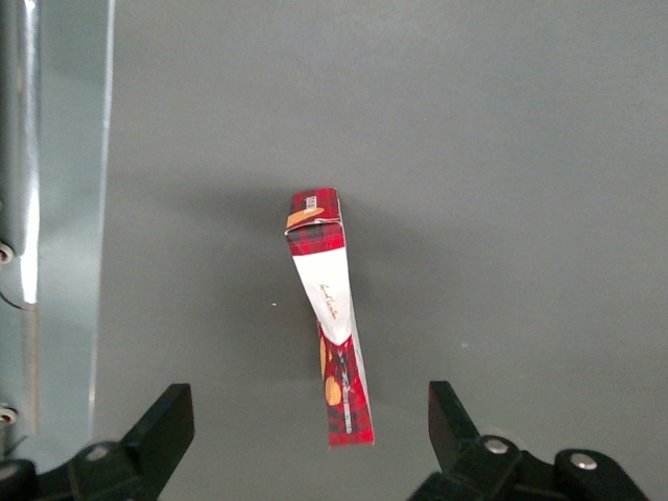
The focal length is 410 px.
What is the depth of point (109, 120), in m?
0.354
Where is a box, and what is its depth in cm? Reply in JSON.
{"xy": [331, 332], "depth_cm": 31.4}
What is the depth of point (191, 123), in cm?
35.5
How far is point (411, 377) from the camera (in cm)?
46.3
